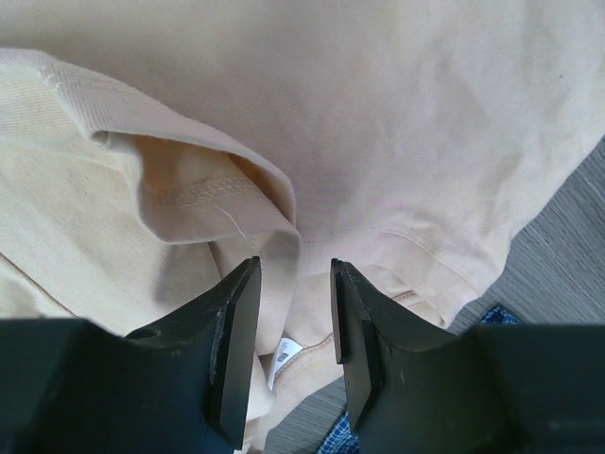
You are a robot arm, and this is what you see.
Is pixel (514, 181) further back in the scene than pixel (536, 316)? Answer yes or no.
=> no
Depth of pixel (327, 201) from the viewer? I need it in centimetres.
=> 16.8 cm
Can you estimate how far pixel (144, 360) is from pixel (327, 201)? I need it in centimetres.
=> 12.9 cm
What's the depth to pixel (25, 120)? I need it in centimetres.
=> 9.4 cm
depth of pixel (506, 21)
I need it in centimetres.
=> 14.3 cm
